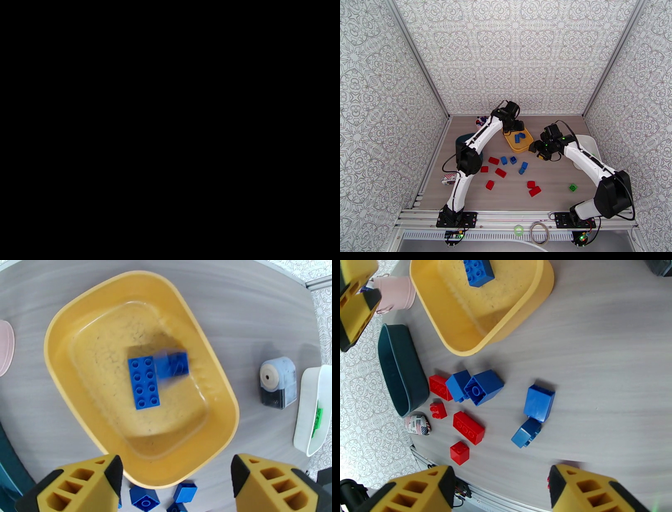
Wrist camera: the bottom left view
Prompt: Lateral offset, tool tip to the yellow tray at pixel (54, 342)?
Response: Maybe 13.2 cm left.

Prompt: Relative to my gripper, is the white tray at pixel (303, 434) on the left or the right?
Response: Right!

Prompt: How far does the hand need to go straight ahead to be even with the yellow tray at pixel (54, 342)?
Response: About 10.0 cm.

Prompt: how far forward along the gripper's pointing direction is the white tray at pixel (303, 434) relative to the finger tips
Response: About 16.1 cm, forward only.

